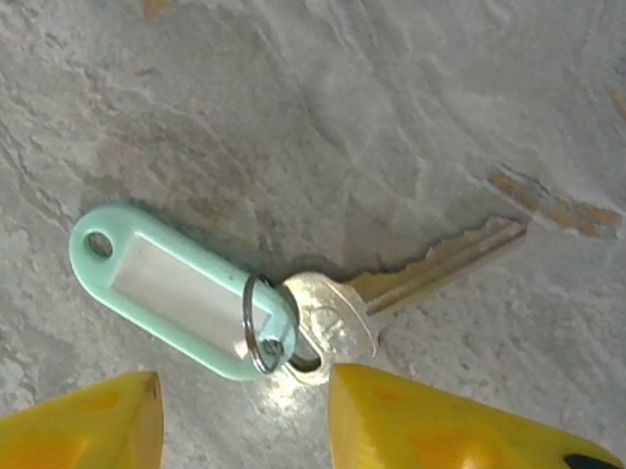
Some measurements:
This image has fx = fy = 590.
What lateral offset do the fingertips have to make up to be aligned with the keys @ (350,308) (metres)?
Looks like 0.020 m to the right.

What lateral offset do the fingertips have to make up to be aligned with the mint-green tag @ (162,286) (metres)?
Looks like 0.016 m to the left.

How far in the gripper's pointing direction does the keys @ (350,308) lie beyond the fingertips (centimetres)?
2.1 cm.

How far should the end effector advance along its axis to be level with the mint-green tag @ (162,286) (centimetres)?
Something like 2.4 cm.

